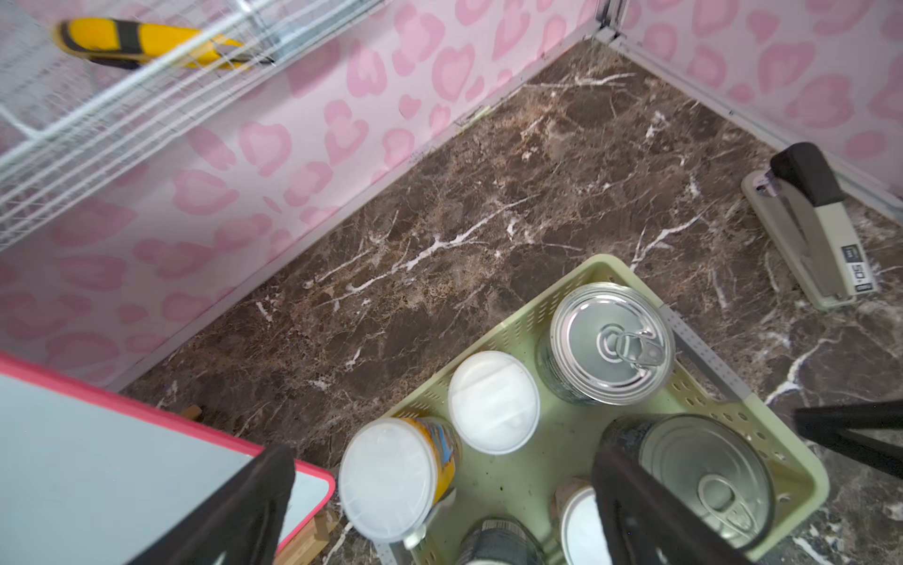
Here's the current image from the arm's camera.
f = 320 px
Counting only the direction the gripper points, the stapler is ahead of the jaw tips by 25.3 cm.
Counting only the direction the gripper points, the pale green basket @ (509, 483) is ahead of the jaw tips by 13.2 cm.
The lateral shift required before the jaws line up with the stapler is 35.1 cm right.
The up/down move of the end effector in its own frame that lines it up with the pale green basket is 21.9 cm down.
For the arm to point straight at the stapler, its up/down shift in the gripper's own frame is 1.8 cm up.
